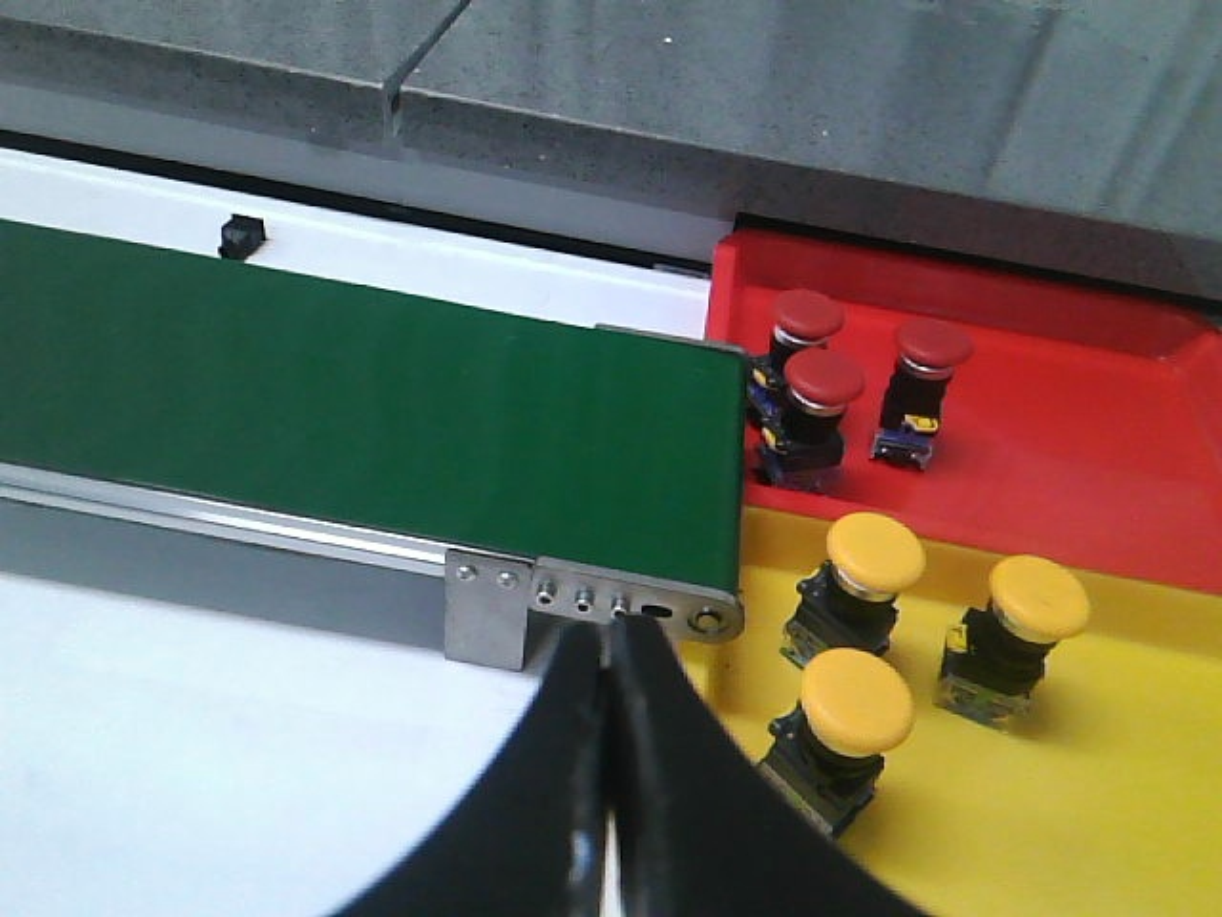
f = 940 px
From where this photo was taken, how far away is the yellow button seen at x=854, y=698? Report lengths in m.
0.310 m.
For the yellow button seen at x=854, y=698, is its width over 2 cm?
Yes.
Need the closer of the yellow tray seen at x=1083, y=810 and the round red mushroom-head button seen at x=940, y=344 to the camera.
The yellow tray.
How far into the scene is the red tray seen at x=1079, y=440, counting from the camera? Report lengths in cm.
54.6 cm.
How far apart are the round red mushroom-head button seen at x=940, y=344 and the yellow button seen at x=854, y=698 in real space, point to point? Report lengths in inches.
8.7 in.
